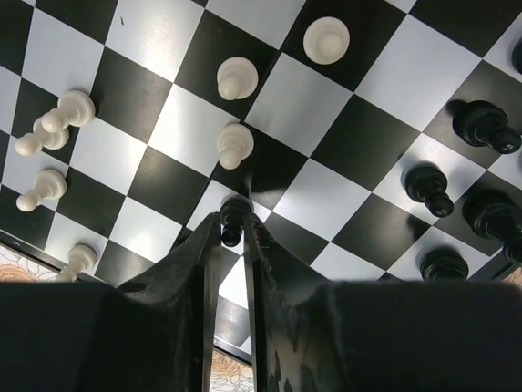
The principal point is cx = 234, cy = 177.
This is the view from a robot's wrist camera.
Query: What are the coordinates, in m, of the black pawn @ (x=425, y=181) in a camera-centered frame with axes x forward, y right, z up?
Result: (0.141, 0.076, -0.002)
